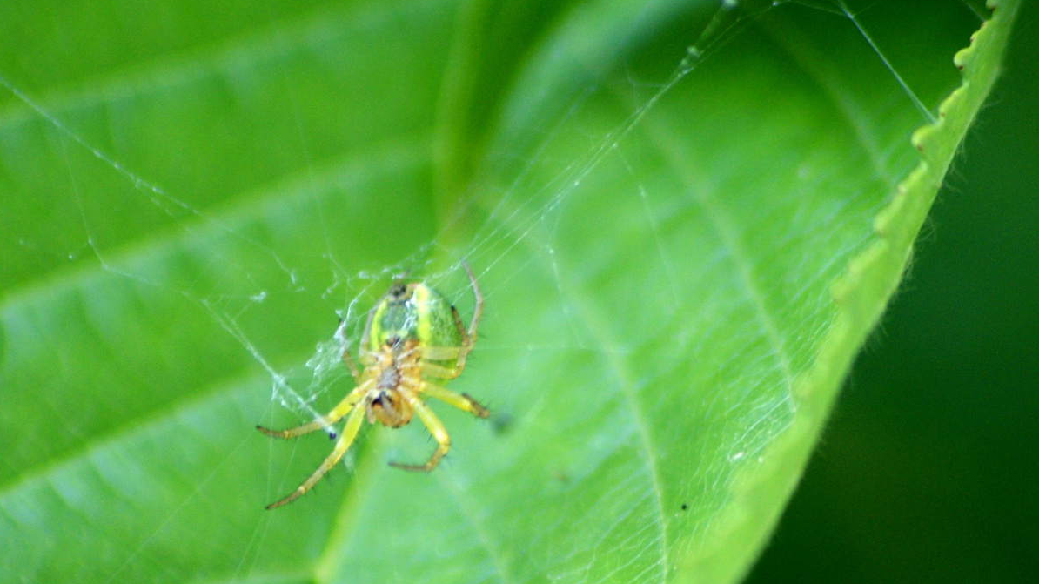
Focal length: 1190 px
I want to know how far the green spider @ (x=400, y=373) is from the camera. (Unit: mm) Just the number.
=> 57
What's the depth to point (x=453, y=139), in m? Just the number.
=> 0.049
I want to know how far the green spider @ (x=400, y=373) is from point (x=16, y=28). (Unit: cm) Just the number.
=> 2.3
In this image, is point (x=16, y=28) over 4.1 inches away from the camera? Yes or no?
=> no
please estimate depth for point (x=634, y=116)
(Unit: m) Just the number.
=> 0.046
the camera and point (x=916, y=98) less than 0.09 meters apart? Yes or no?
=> yes
